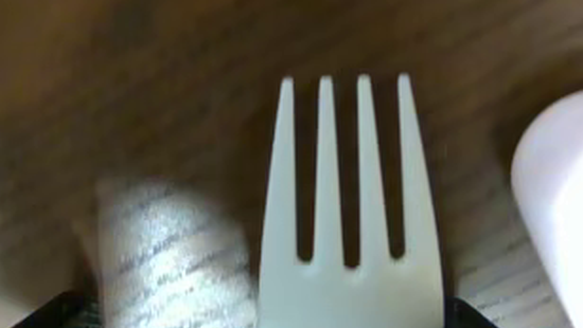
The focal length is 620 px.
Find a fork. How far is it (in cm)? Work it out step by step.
Position in the image: (351, 321)
Endpoints: (259, 271), (439, 267)
Apparent size = √((439 − 259)² + (271 − 267)²) = 180 px
True size ≈ 2.5 cm
Depth = focal length × true size ÷ apparent size = 620 × 2.5 ÷ 180 = 8.6 cm
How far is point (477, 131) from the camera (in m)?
0.083
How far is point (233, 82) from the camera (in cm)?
8.1
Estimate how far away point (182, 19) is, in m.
0.079
